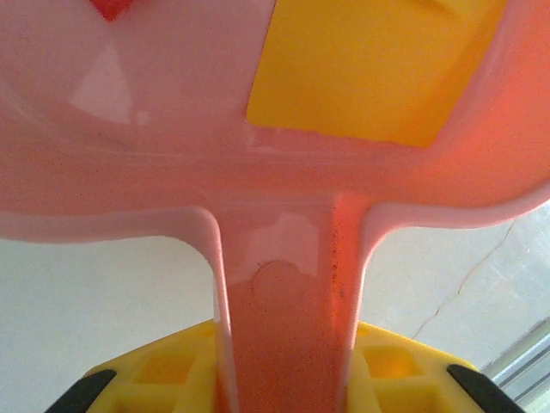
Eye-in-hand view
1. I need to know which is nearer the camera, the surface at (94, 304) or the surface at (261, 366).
I'd say the surface at (261, 366).
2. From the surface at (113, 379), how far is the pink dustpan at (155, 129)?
Close to 5.5 cm.
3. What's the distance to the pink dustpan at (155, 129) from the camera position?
8.2 cm or so.
